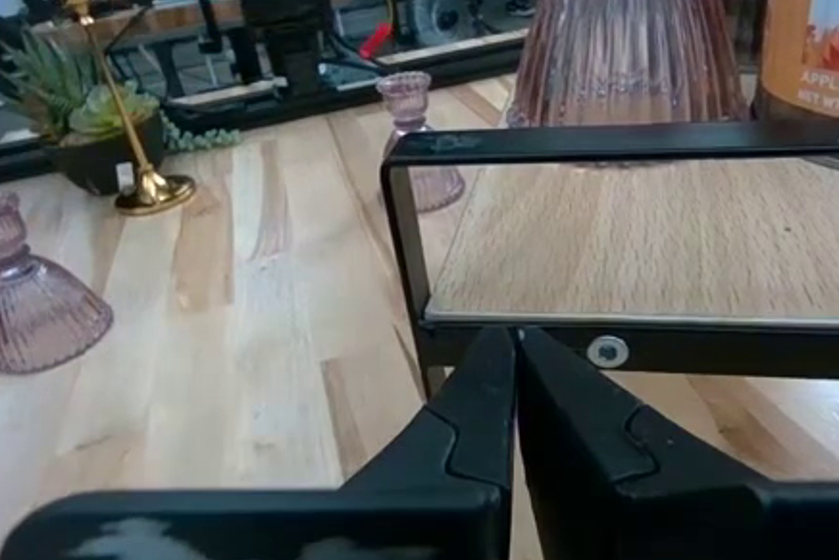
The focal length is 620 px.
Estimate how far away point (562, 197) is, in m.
0.150
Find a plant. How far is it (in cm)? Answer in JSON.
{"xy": [50, 81], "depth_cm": 54.1}
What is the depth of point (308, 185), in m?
0.536
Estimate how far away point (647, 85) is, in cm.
15.6
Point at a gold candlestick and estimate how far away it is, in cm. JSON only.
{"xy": [162, 191], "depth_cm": 53.0}
